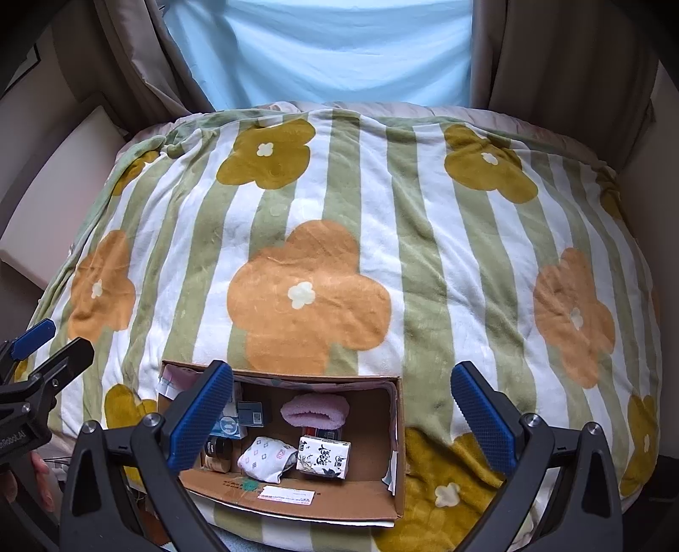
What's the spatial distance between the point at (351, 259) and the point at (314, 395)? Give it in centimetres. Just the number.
22
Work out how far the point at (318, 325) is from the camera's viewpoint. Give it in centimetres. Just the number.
38
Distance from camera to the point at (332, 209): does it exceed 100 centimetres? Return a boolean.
False
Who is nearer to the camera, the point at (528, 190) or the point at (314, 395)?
point at (314, 395)
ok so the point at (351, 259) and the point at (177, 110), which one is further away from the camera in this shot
point at (177, 110)
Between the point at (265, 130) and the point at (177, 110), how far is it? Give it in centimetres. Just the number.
47
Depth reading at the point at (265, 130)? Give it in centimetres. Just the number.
57
